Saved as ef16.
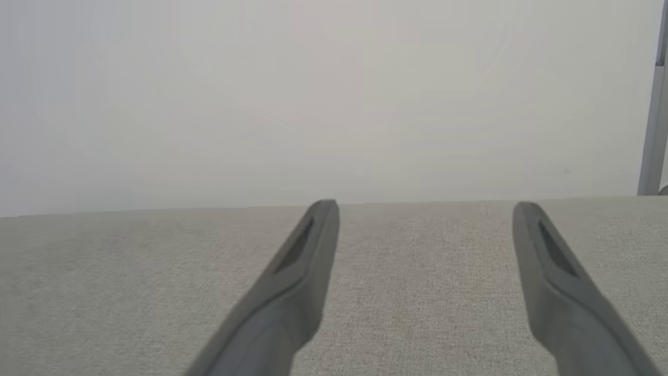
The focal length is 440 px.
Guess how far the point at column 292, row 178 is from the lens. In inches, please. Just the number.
26.2
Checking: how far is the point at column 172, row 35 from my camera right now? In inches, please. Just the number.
23.8
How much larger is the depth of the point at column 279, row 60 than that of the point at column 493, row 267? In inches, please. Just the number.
9.5
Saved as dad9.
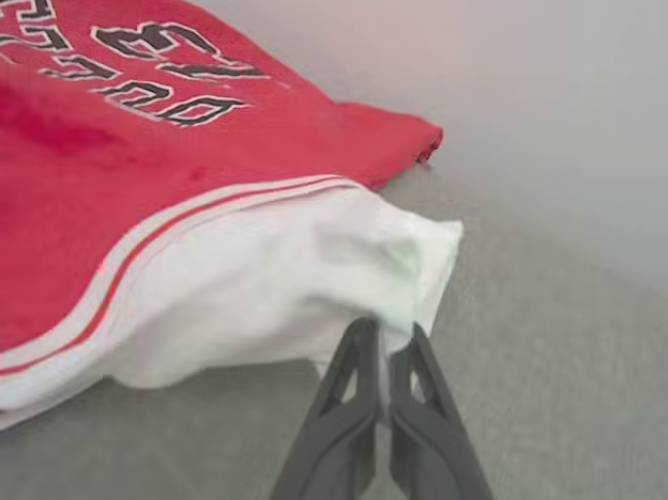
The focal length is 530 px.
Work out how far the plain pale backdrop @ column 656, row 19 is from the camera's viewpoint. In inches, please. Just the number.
12.1
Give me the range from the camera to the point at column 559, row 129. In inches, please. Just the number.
14.7
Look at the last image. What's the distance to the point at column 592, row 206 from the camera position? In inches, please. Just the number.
15.6
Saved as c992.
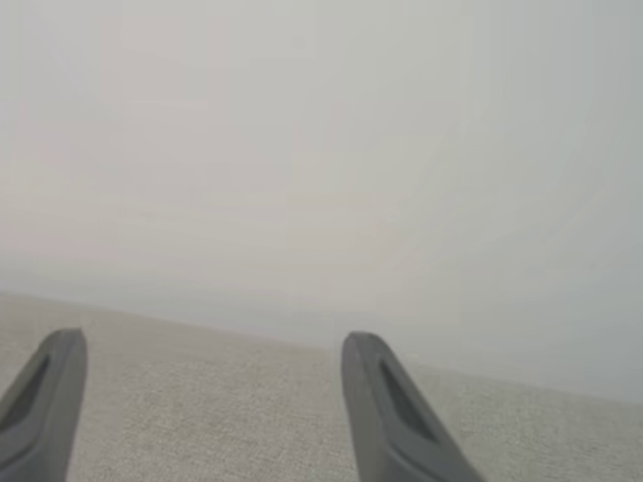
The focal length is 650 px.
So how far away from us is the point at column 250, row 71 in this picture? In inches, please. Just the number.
19.7
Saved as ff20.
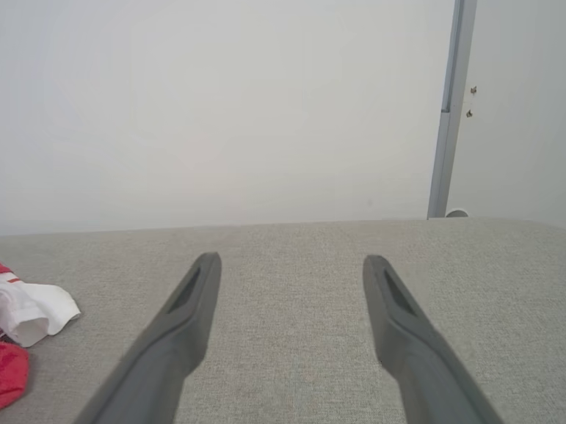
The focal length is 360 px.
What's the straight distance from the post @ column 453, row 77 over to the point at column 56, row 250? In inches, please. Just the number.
23.4
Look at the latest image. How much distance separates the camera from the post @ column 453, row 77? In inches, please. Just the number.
21.3
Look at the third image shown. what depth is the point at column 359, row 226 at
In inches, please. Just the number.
21.1
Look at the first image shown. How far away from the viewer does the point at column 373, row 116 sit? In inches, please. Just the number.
23.5
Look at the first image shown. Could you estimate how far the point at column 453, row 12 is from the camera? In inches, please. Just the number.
20.0
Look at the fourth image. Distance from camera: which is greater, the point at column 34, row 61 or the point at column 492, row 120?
point at column 492, row 120
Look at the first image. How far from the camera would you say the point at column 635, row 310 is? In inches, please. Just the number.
11.0
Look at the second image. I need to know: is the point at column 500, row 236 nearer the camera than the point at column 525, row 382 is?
No
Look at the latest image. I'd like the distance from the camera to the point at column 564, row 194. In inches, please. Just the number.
25.9
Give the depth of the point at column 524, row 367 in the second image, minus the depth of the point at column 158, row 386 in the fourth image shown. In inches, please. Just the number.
5.7
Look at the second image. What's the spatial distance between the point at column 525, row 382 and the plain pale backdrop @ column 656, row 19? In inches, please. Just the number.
9.8
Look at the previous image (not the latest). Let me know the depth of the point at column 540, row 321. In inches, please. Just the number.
21.2
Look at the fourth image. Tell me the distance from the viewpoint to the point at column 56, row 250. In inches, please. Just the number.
17.1
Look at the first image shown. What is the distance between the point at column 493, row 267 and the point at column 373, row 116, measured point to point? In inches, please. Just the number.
12.0
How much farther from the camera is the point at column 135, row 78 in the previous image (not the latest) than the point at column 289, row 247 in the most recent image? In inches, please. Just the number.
4.9
